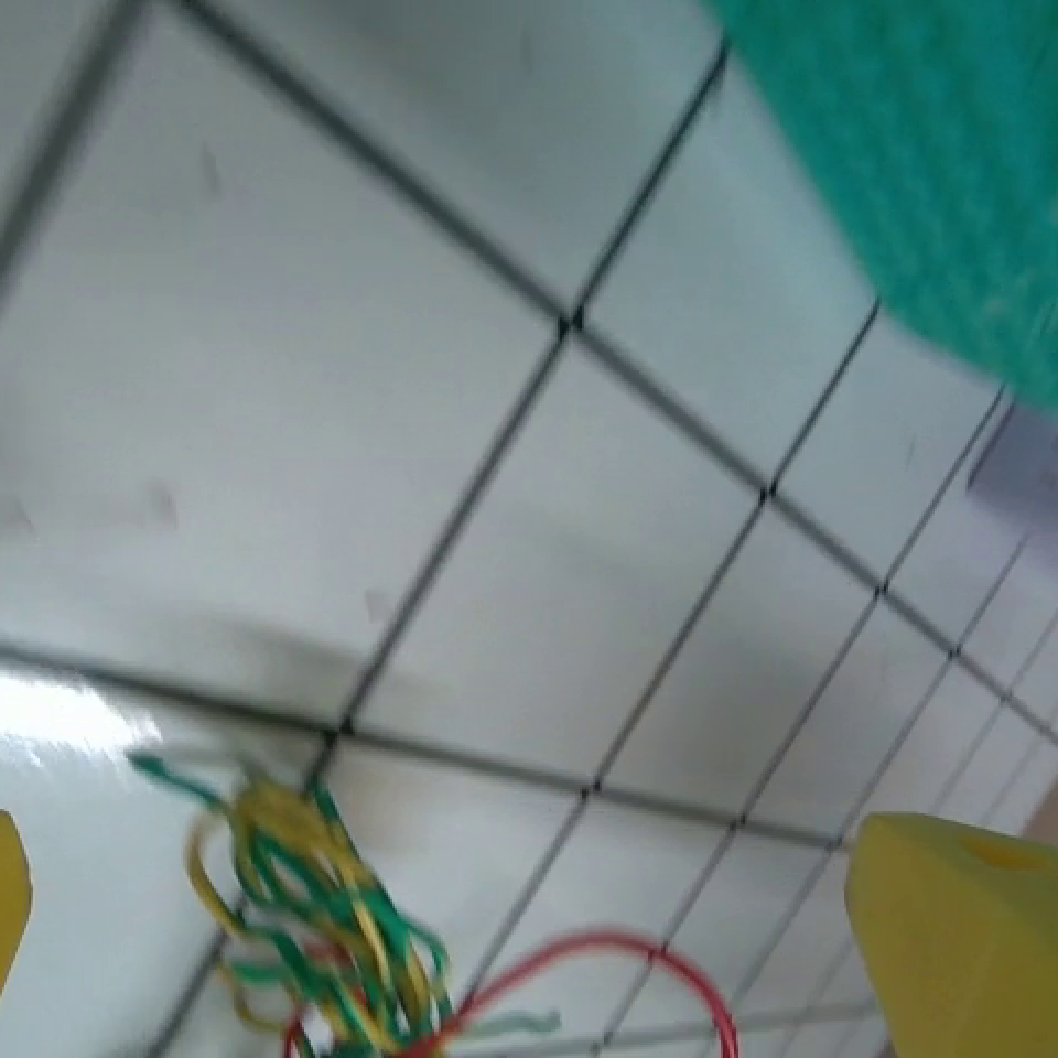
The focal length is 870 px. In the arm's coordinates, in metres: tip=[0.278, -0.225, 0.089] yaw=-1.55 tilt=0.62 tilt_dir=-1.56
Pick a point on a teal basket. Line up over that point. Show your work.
Teal basket: pixel (959, 131)
Going straight down, the gripper lands at: (169, 565)
Error right in the picture ≈ 0.115 m
Error up in the picture ≈ 0.068 m
Picture right, in the arm's axes = (cos(yaw), sin(yaw)) = (cos(-1.55), sin(-1.55)) = (0.021, -1.000)
Picture up, in the arm's axes = (-sin(yaw), cos(yaw)) = (1.000, 0.021)
Move = error right * picture right + error up * picture up = 0.115 * (0.021, -1.000) + 0.068 * (1.000, 0.021) = (0.070, -0.114) m
Goal = tip + move = (0.278, -0.225) + (0.070, -0.114) = (0.348, -0.339) m
Distance to move = sqrt(0.070^2 + (-0.114)^2) = 0.134 m
Lined up before moving (within 0.02 m)? 0.134 >= 0.02, so no
